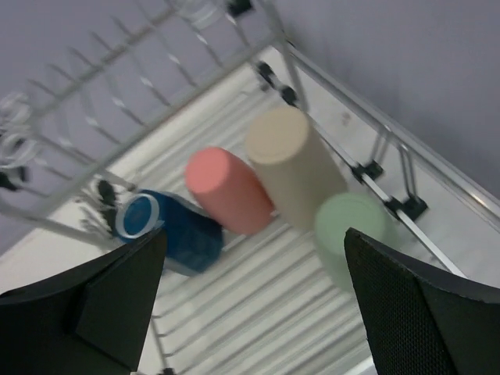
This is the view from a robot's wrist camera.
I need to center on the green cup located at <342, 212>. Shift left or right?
From what I can see, right.

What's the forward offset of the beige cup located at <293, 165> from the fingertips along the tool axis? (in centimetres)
10.1 cm along the approach axis.

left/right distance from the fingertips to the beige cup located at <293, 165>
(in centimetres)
Looks like 3.2 cm right.

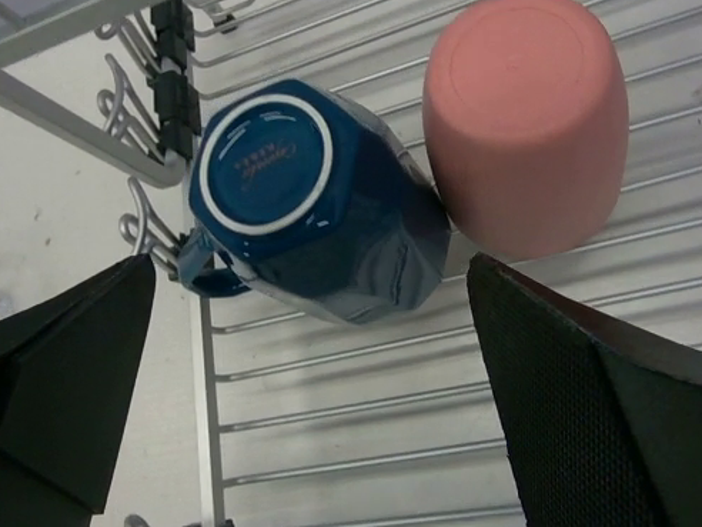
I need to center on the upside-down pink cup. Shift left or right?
From what I can see, right.

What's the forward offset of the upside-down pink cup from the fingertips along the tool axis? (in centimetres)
3.5 cm along the approach axis.

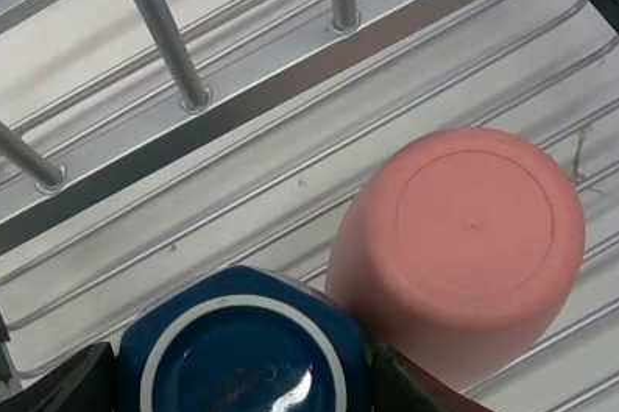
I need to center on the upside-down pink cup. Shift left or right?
From what I can see, right.

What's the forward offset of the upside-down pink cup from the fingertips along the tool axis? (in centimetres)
1.8 cm along the approach axis.

